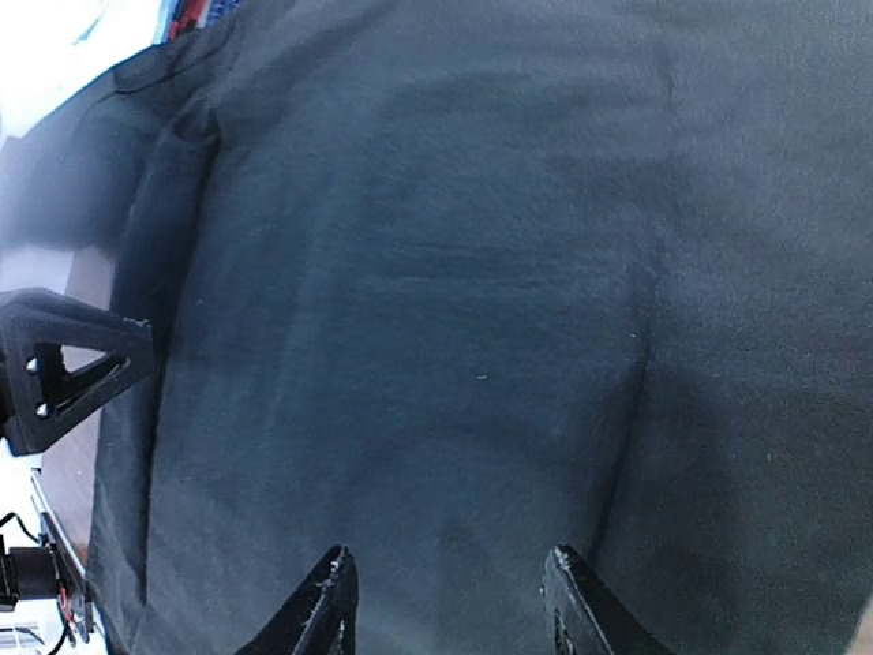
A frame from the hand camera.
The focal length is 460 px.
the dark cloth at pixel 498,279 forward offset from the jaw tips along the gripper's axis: 8.3 cm.
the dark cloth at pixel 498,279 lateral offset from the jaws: 1.6 cm to the right.
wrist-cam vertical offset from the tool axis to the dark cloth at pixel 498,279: 4.0 cm up.
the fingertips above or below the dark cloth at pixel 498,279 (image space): Below.
